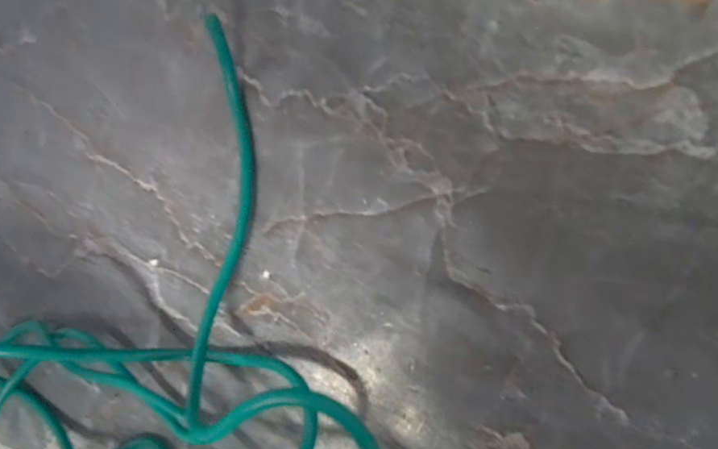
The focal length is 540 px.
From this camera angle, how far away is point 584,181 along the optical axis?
109mm

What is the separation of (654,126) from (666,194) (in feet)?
0.04

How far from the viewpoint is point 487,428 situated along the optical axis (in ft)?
0.38

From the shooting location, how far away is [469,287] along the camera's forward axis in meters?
0.12

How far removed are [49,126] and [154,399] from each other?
0.252ft

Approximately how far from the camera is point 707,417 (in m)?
0.10

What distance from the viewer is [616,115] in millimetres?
107

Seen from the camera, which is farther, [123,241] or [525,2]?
[123,241]

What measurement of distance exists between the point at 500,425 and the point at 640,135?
6.3cm

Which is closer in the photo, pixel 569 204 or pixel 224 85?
pixel 569 204

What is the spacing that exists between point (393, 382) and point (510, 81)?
2.61 inches

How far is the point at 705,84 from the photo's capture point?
101 millimetres

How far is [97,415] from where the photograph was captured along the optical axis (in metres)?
0.16

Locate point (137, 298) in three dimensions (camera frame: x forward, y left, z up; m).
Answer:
(0.150, 0.060, -0.020)

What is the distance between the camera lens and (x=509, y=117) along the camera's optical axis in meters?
0.11

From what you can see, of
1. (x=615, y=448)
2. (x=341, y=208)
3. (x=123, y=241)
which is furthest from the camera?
(x=123, y=241)

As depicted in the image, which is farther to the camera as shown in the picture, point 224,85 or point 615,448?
point 224,85

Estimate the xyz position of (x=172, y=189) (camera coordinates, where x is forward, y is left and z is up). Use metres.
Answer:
(0.145, 0.048, 0.007)

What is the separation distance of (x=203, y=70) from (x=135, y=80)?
21mm

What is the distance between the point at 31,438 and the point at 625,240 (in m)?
0.18

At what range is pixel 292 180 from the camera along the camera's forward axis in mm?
133

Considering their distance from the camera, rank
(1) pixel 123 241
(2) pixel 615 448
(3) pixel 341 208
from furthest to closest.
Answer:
(1) pixel 123 241
(3) pixel 341 208
(2) pixel 615 448

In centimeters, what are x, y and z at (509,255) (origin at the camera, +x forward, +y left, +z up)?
(11.4, -3.2, -0.7)
